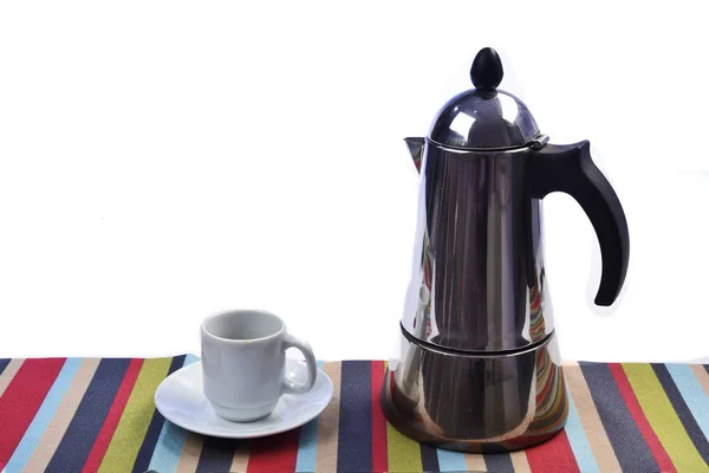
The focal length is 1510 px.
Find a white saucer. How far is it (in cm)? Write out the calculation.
Position in the image: (207, 421)
Edge pixels: (155, 405), (327, 402)
Apparent span = sqrt((327 - 155)^2 + (405 - 402)^2) = 172 px
True span ≈ 11.3 cm
Depth = focal length * true span / apparent span = 1510 * 11.3 / 172 = 99.2 cm
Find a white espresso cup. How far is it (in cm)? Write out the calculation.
Position in the image: (249, 363)
Edge pixels: (236, 310), (261, 418)
Apparent span = sqrt((261 - 236)^2 + (418 - 310)^2) = 111 px
True span ≈ 7.0 cm
Depth = focal length * true span / apparent span = 1510 * 7.0 / 111 = 95.2 cm
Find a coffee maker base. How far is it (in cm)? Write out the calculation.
Position in the image: (477, 397)
Edge pixels: (383, 395), (567, 400)
Apparent span = sqrt((567 - 383)^2 + (400 - 395)^2) = 184 px
True span ≈ 11.7 cm
Depth = focal length * true span / apparent span = 1510 * 11.7 / 184 = 96.0 cm
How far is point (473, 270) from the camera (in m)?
0.937
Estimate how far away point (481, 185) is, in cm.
92.2
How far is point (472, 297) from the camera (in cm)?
94.0
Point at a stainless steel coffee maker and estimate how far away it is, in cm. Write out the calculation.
Position in the image: (492, 276)
Edge pixels: (470, 449), (495, 52)
Apparent span = sqrt((495 - 470)^2 + (449 - 52)^2) = 398 px
True span ≈ 24.8 cm
Depth = focal length * true span / apparent span = 1510 * 24.8 / 398 = 94.1 cm
